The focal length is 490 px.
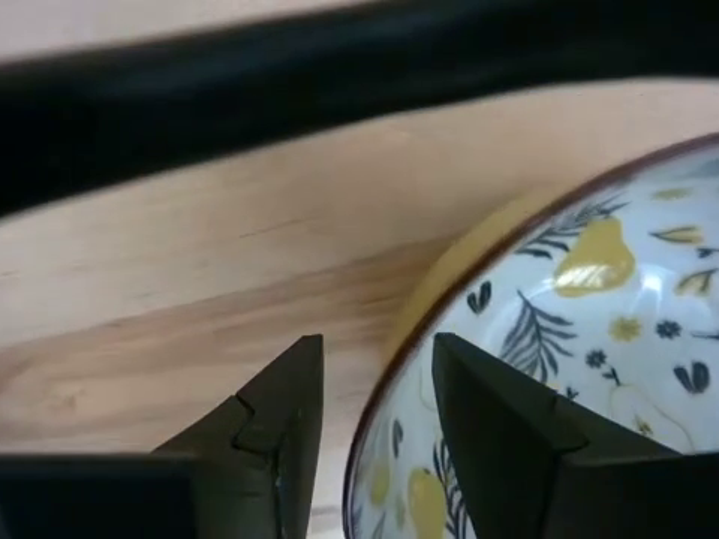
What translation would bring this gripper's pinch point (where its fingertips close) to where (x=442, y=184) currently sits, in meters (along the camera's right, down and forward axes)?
(0.016, -0.042, 0.019)

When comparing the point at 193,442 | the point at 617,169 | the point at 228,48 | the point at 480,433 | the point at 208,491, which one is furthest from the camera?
the point at 617,169

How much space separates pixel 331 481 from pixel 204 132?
4.66 inches

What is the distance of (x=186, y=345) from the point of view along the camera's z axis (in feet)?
0.441

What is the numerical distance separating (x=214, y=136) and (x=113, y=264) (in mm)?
43

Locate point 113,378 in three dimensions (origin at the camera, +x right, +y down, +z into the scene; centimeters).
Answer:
(-7.0, 3.1, 13.5)

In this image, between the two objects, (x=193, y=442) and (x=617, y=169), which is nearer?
(x=193, y=442)

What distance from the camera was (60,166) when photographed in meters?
0.111

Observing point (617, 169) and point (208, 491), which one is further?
point (617, 169)

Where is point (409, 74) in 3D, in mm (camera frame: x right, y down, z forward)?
(12, -47, 117)

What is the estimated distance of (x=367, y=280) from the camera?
0.136 m

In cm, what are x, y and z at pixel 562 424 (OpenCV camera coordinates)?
(2.7, 2.1, 6.7)

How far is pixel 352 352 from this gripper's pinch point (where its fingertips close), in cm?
3.5

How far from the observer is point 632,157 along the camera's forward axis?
0.422 feet

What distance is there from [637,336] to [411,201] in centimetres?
6.9

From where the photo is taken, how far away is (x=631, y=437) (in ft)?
0.209

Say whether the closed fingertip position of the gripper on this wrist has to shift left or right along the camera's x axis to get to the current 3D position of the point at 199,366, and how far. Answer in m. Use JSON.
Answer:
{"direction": "left", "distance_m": 0.051}

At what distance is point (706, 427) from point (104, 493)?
0.142 m

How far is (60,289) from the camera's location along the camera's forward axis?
122 millimetres

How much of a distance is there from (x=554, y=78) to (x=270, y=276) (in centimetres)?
8.8

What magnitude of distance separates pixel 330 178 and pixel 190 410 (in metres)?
0.081

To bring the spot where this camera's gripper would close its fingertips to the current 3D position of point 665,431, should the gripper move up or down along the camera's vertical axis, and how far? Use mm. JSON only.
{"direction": "down", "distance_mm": 22}

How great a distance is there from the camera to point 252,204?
12.2 centimetres

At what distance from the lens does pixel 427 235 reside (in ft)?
0.437

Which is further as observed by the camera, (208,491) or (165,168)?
(165,168)

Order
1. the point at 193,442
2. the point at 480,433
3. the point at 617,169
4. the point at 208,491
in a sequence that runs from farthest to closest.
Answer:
the point at 617,169 > the point at 480,433 > the point at 193,442 > the point at 208,491

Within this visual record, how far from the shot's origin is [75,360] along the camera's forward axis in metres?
0.130
